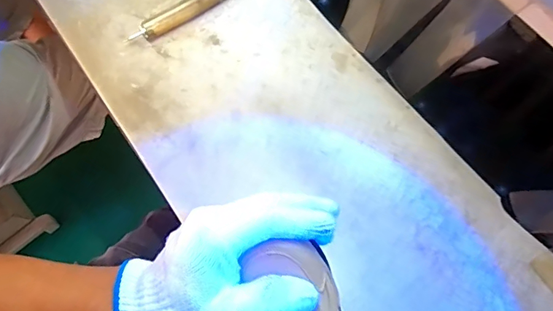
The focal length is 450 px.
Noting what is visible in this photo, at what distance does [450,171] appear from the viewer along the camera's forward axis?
0.54 m

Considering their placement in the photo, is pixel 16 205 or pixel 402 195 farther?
pixel 16 205

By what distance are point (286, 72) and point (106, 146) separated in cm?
75.5

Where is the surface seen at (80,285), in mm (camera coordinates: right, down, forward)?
(-152, 99, 342)

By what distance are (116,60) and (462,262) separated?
0.46 metres

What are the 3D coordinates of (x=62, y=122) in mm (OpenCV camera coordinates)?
(-369, -56, 738)

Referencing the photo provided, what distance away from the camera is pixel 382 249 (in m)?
0.51

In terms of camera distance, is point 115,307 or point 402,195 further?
point 402,195

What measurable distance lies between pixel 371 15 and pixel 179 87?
245 millimetres

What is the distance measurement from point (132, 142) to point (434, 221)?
347mm

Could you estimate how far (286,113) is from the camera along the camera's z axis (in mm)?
544

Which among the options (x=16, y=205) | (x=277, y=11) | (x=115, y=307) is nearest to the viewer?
(x=115, y=307)

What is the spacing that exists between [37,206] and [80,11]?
713 mm

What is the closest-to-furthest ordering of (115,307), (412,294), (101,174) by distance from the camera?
(115,307) → (412,294) → (101,174)

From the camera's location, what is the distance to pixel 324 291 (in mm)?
344

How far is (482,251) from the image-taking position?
0.52m

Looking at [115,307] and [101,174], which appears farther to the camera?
[101,174]

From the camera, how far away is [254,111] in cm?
53.4

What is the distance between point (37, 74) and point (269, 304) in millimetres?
596

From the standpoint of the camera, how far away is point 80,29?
1.779ft

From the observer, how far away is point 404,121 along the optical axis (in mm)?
549

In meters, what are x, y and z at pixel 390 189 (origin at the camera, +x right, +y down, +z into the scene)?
(0.124, 0.036, 0.522)

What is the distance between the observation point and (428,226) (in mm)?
518
